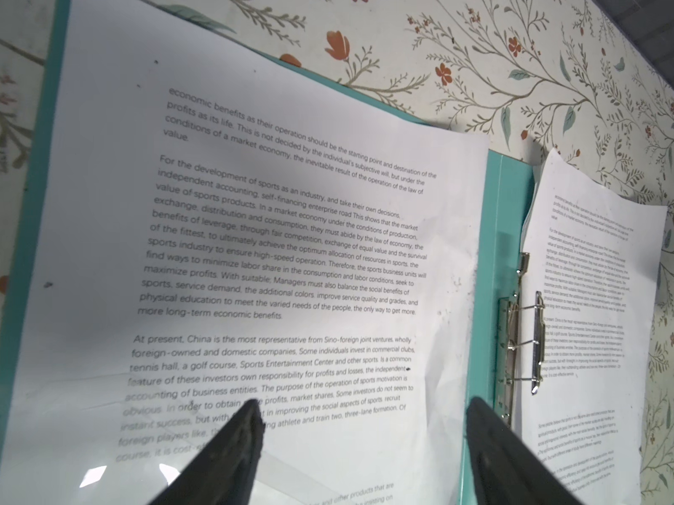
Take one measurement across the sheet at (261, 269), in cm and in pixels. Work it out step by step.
True size ≈ 21.9 cm
Edges: (37, 249), (473, 288)
Size in pixels = √((473 - 37)² + (288 - 249)²) = 438 px
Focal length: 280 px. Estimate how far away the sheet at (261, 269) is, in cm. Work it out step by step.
Depth = focal length × true size / size in pixels = 280 × 21.9 / 438 = 14.0 cm
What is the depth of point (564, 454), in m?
0.253
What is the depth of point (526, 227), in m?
0.232
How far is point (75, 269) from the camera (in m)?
0.110
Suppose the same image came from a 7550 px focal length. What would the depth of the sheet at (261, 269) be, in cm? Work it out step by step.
Depth = focal length × true size / size in pixels = 7550 × 21.9 / 438 = 377.5 cm
